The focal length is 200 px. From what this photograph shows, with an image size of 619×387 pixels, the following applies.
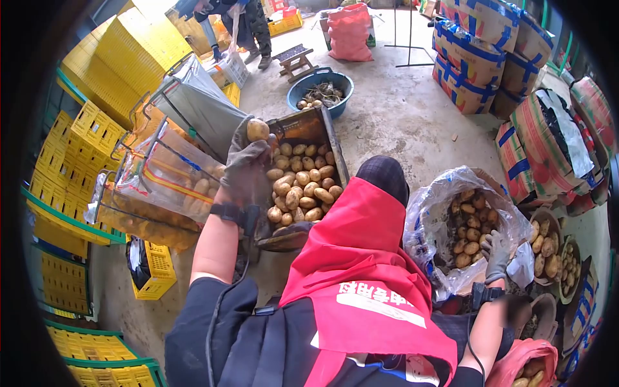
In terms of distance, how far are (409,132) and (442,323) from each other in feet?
3.127

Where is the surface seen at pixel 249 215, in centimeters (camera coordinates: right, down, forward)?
(-15.6, 2.4, 40.7)

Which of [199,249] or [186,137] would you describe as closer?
[199,249]

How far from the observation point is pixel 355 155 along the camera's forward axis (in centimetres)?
102.2

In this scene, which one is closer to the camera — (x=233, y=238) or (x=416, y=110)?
(x=233, y=238)

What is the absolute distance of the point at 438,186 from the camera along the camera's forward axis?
1.996ft

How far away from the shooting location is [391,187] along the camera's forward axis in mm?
459

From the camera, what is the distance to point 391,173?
0.457 m

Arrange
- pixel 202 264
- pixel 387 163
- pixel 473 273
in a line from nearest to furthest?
1. pixel 202 264
2. pixel 387 163
3. pixel 473 273

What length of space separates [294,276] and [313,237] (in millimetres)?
117

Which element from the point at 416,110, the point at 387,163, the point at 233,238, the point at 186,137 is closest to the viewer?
the point at 233,238

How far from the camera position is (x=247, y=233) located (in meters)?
0.400

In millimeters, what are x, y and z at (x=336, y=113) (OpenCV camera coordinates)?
(78, -506, 1026)

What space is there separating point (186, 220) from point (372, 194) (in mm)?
1108

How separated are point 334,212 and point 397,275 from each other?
0.223 meters

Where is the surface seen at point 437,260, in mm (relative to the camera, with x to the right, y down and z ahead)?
(513, 251, 753)

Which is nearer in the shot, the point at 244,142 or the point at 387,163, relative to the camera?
the point at 244,142

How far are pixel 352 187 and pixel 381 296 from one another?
27.3cm

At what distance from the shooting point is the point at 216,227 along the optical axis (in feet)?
1.160

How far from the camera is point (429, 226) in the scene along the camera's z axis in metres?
0.731

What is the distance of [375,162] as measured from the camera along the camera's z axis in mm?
474

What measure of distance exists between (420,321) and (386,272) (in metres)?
0.147

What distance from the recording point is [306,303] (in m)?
0.301
